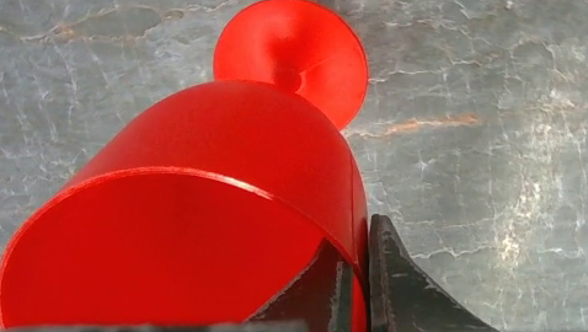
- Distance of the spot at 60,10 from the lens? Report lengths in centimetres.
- about 31.3 cm
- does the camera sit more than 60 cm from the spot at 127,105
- no
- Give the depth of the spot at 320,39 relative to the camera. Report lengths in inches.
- about 10.1 in
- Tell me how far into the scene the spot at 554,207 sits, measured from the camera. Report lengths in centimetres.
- about 29.4 cm
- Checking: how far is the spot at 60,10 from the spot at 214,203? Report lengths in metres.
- about 0.203 m
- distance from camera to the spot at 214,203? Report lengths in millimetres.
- about 169 mm
